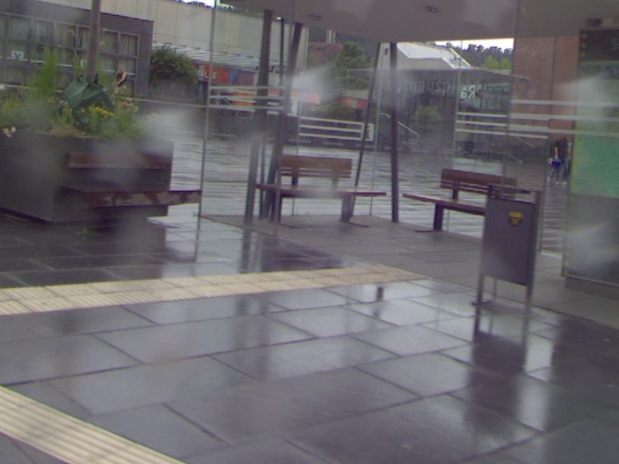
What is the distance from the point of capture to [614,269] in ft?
23.9

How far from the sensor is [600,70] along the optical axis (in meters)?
7.34

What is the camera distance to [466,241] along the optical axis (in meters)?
10.4

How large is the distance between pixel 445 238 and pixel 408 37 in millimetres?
2598

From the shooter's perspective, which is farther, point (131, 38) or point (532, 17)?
point (131, 38)

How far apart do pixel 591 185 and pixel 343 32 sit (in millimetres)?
3848

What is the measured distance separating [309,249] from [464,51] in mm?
4146

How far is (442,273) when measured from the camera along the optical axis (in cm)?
784

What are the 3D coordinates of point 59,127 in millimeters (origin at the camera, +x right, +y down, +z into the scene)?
(-2584, -1052, 8648)

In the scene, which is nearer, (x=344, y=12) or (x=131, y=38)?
(x=344, y=12)

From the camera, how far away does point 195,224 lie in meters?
9.70

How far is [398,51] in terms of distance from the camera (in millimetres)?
11251

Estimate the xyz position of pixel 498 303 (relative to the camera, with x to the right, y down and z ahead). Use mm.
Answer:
(1558, 556, 6709)

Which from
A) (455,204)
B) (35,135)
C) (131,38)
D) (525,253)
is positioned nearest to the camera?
(525,253)

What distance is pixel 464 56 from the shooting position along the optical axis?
11010 millimetres

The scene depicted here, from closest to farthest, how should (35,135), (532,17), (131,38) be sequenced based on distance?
(532,17) < (35,135) < (131,38)

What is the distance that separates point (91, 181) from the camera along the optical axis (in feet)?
28.5

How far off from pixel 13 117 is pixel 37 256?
1.53 metres

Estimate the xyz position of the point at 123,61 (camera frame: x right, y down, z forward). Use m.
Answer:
(-8.51, -7.56, 37.89)

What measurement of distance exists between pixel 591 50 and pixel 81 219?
5.33 meters

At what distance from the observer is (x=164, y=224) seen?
9538mm

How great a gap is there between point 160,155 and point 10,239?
1765mm
